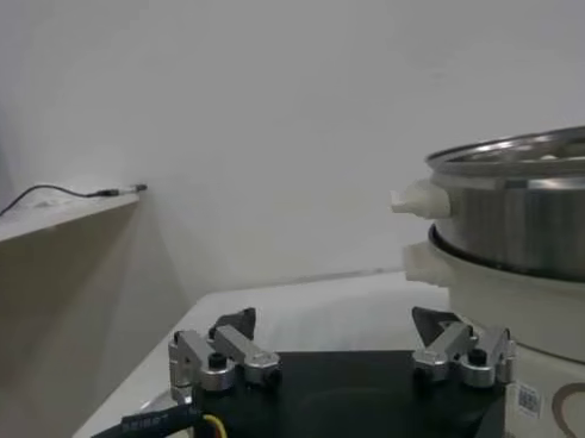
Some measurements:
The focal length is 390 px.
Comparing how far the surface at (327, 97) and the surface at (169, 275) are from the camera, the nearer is the surface at (327, 97).
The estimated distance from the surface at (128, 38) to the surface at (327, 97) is 374 millimetres.
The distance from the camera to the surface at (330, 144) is 692 millimetres.
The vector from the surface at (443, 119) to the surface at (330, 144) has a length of 195 millimetres.
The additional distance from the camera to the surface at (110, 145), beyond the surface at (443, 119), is 116 millimetres.
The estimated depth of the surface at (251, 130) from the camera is 713 millimetres.
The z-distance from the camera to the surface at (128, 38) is 721 millimetres.
